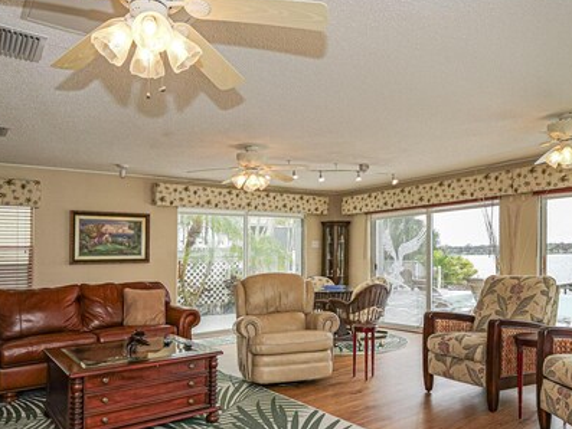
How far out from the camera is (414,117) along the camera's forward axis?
3.69 m

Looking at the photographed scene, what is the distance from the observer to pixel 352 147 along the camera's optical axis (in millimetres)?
4716

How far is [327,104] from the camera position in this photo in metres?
3.38

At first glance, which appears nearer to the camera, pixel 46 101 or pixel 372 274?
pixel 46 101

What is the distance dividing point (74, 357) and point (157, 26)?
2.57 m

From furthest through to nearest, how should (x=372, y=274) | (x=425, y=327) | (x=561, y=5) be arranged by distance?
(x=372, y=274), (x=425, y=327), (x=561, y=5)

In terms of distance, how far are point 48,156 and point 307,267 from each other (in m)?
4.49

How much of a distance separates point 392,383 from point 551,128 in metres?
2.66

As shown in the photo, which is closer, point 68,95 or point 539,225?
point 68,95

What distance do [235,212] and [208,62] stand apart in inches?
214

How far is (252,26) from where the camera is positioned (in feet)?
7.37

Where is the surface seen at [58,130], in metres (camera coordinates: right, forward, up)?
(-2.04, 4.06, 0.75)

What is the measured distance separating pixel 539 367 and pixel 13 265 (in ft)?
19.2

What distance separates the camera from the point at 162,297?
16.8 feet

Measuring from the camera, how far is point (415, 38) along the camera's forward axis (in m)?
2.32

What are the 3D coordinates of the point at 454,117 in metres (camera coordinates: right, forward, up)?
(1.39, 3.69, 0.80)

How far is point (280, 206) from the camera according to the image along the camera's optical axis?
24.7 feet

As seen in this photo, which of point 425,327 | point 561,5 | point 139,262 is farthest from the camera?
point 139,262

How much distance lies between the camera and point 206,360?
3316 mm

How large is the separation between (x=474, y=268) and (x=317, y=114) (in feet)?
12.9

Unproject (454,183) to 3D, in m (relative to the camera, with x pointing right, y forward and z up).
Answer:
(2.33, 6.13, 0.42)

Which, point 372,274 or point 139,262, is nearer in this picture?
point 139,262

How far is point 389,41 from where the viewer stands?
235 centimetres
